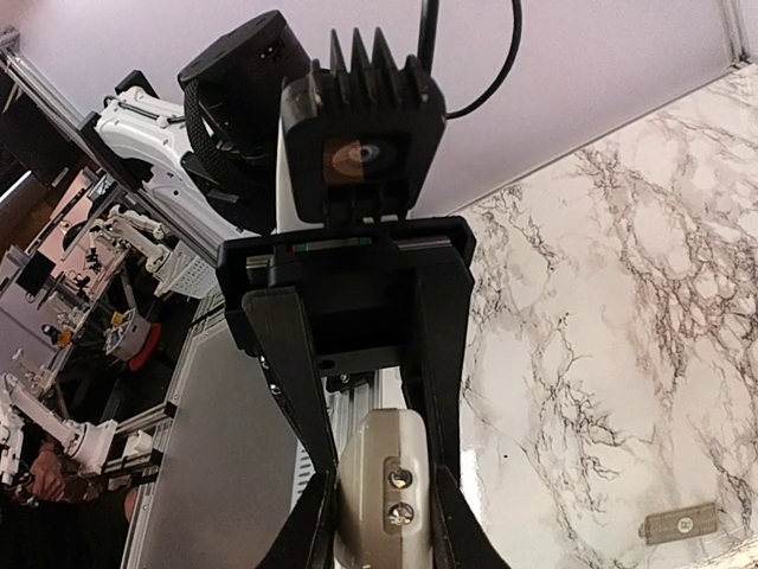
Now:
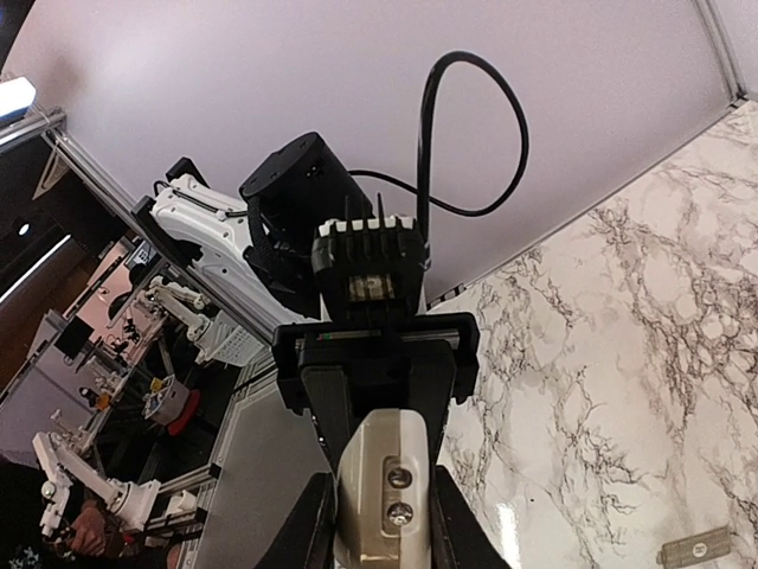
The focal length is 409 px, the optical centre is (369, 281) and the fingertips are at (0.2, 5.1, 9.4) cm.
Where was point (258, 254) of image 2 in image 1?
[197, 157]
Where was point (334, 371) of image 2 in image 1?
[286, 295]
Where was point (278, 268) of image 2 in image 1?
[220, 174]
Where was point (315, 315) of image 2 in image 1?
[265, 230]
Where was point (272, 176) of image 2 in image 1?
[218, 55]
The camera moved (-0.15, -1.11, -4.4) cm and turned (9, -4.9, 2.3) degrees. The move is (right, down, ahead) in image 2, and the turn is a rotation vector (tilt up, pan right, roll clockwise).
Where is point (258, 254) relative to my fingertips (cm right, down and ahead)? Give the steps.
In image 1: (197, 157)
Lens distortion: too large to triangulate
Estimated depth ≈ 30.6 cm
Right of the camera ≈ -8.5 cm
Down from the camera ≈ -2.1 cm
Offset = (right, down, depth) - fingertips = (-8.5, -2.1, 30.6) - (0.2, 5.1, 9.4) = (-8.7, -7.2, 21.2) cm
Would closing now pinch that exact spot? no
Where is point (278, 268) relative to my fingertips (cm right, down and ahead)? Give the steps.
In image 1: (220, 174)
Lens distortion: too large to triangulate
Estimated depth ≈ 29.7 cm
Right of the camera = (x - centre x) × depth / focal length = (278 - 369) × 29.7 / 409 = -6.6 cm
Down from the camera = (y - centre y) × depth / focal length = (268 - 281) × 29.7 / 409 = -0.9 cm
Offset = (right, down, depth) - fingertips = (-6.6, -0.9, 29.7) - (0.2, 5.1, 9.4) = (-6.8, -6.0, 20.3) cm
Would closing now pinch that exact spot? no
